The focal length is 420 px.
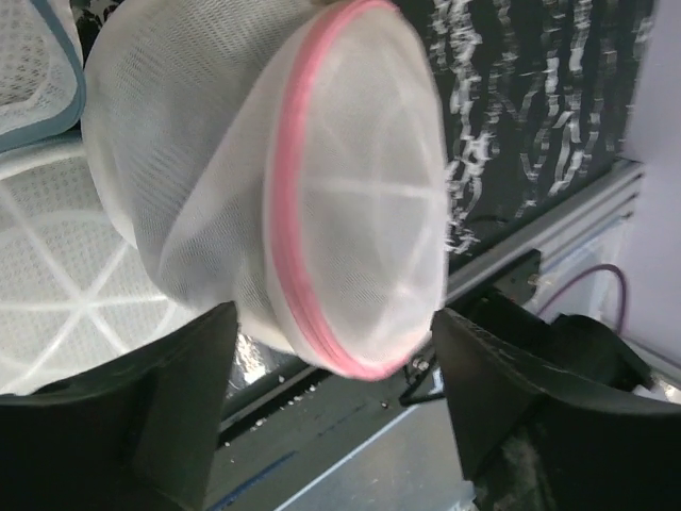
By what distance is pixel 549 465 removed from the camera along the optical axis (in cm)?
6.6

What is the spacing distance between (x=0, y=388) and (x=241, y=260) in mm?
157

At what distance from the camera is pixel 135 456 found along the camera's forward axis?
0.246 ft

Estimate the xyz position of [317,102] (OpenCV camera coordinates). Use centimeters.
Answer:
(-0.8, -5.1, 13.4)

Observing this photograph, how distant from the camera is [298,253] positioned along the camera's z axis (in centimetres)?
13.4

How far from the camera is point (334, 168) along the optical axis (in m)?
0.138

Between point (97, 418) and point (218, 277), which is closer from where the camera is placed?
point (97, 418)

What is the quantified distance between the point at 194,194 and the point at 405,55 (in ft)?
0.324

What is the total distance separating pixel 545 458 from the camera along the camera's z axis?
67mm

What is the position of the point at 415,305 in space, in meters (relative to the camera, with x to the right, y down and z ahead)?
(0.032, 0.020, 0.181)

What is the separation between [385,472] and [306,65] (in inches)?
18.69

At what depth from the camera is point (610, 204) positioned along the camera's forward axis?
51.9 centimetres

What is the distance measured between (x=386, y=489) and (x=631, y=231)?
487 mm

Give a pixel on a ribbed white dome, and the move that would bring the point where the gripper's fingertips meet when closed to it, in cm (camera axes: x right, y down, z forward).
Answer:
(64, 298), offset (-13.2, 0.0, 4.9)

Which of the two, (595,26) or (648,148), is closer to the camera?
(595,26)

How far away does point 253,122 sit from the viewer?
13.2cm

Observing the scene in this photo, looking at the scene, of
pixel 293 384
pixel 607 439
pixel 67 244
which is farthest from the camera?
pixel 293 384

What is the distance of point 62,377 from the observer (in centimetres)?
21.6
